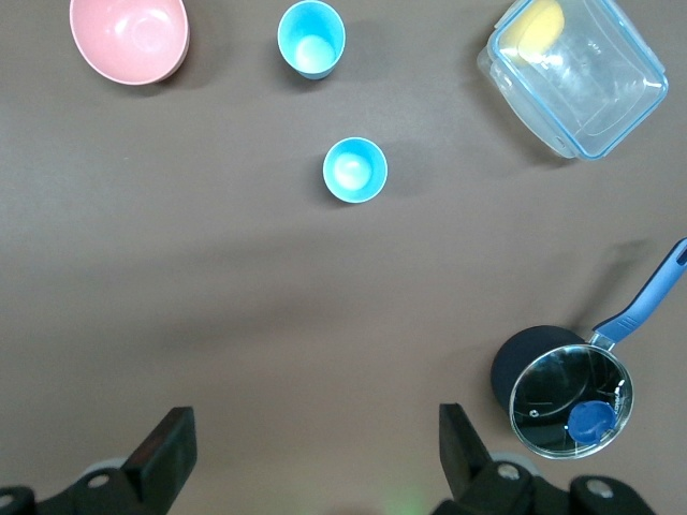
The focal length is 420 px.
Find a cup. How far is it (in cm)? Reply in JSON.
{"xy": [311, 32], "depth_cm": 53.0}
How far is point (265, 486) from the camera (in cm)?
67.3
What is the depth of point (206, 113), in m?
0.556
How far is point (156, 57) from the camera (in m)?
0.533
